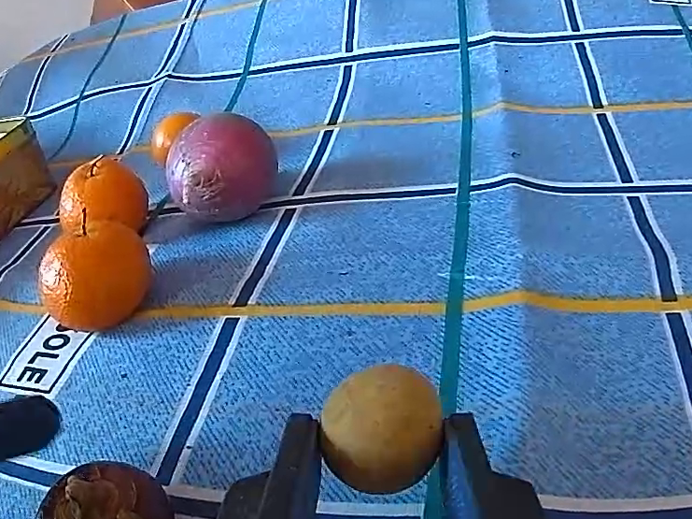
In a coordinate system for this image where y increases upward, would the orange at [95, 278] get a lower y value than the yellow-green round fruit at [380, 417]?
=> No.
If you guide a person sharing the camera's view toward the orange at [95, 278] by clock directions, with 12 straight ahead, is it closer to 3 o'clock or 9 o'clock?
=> 9 o'clock.
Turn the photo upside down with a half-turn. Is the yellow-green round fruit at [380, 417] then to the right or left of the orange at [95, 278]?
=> Left.
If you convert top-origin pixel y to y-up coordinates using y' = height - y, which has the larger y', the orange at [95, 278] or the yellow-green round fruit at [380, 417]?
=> The orange.
